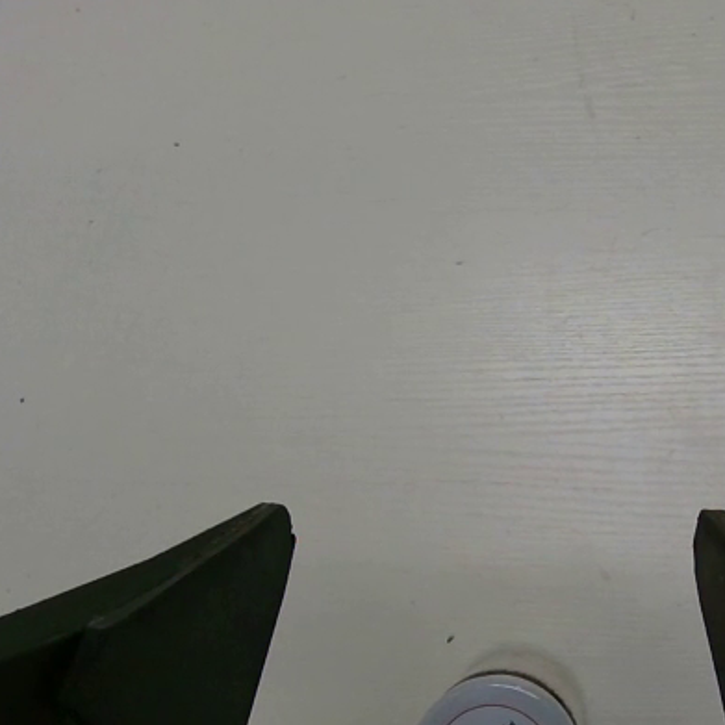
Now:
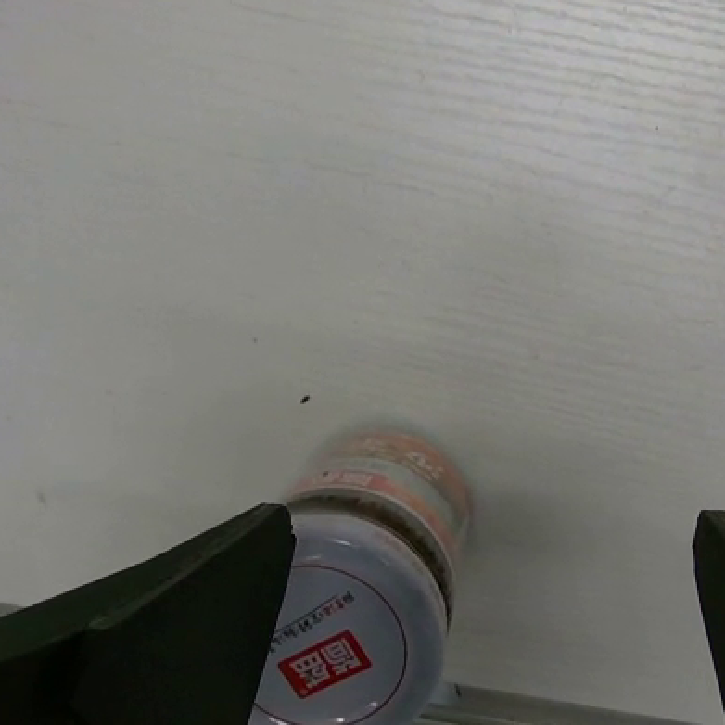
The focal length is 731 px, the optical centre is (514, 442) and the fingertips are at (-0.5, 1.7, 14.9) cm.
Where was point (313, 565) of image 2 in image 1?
[484, 705]
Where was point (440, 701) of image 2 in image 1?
out of view
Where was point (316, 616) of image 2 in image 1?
out of view
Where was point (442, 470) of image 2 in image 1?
[557, 669]
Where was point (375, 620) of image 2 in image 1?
out of view
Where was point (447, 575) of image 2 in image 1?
[575, 720]
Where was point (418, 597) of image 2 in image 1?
[559, 722]
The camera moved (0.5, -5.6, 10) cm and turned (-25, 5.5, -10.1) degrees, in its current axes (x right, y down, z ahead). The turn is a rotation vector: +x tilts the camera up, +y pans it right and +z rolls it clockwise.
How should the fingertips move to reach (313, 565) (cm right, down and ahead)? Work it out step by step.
In image 1: (484, 705)
Lens distortion: small
Without the rotation = (484, 705) rotated by (25, -5.5, 10.1) degrees = (400, 363)
Disparity in y = 363 − 565 = -202 px
Pixels from centre = 363 − 442 = -79 px
Depth = (focal length × move down − pixels from centre × move ahead) ÷ disparity = (731 × (-5.6) − (-79) × 10) ÷ (-202) = (-4093.6 − (-790)) ÷ (-202) = -3303.6 ÷ (-202) = 16.4 cm
Right of the camera = (x − centre x) × depth ÷ focal length = (313 − 514) × 16.4 ÷ 731 = -4.5 cm
Down from the camera = (y − centre y) × depth ÷ focal length = (565 − 442) × 16.4 ÷ 731 = 2.8 cm
From the fingertips = (right, down, depth) − fingertips = (-4.5, 2.8, 16.4) − (-0.5, 1.7, 14.9) = (-4.0, 1.1, 1.5) cm
Would closing now pinch that exact spot? maybe
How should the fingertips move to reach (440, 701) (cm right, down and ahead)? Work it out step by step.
In image 1: out of view, so can't triangulate
Depth by eye ≈ 28.9 cm
Right of the camera = (x − centre x) × depth ÷ focal length = (440 − 514) × 28.9 ÷ 731 = -2.9 cm
Down from the camera = (y − centre y) × depth ÷ focal length = (701 − 442) × 28.9 ÷ 731 = 10.2 cm
From the fingertips = (right, down, depth) − fingertips = (-2.9, 10.2, 28.9) − (-0.5, 1.7, 14.9) = (-2.4, 8.5, 14.0) cm
Would closing now pinch that exact spot? no
